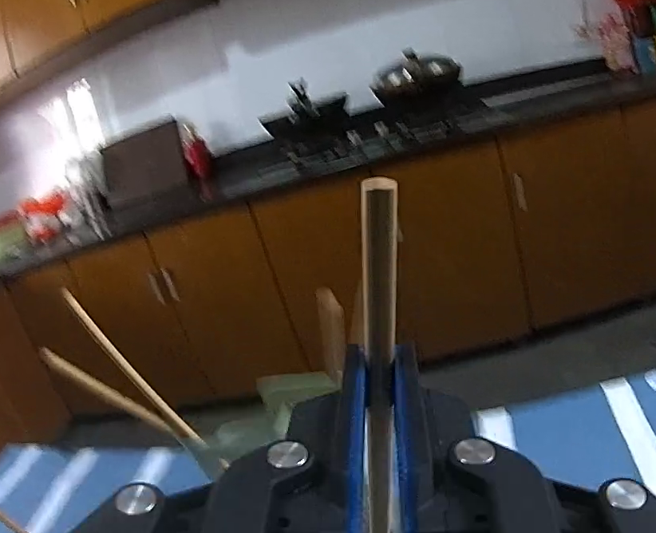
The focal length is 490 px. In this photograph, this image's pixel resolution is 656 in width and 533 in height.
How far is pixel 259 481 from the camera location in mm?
74

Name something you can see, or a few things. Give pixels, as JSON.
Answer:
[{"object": "green holder", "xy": [294, 389]}]

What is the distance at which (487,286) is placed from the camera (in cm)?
150.2

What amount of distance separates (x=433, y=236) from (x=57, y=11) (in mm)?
1642

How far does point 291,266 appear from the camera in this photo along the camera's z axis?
154.0 centimetres

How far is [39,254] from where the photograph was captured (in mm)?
1718

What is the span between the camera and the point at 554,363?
1.452 m

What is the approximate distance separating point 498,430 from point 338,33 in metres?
1.736

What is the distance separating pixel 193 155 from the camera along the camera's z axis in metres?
1.948

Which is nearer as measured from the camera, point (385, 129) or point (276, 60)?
point (385, 129)

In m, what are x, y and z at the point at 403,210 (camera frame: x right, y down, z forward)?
(0.223, -0.167, 1.439)

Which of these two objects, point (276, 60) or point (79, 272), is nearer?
point (79, 272)

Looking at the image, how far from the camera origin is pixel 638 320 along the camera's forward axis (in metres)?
1.465

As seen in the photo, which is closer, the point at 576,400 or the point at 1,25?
the point at 576,400

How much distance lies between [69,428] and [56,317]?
1.782ft

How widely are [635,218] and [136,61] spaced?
2.079 meters

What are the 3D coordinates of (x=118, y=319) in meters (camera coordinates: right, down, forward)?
(-0.775, 0.201, 1.690)

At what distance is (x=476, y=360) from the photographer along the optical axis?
162.0cm
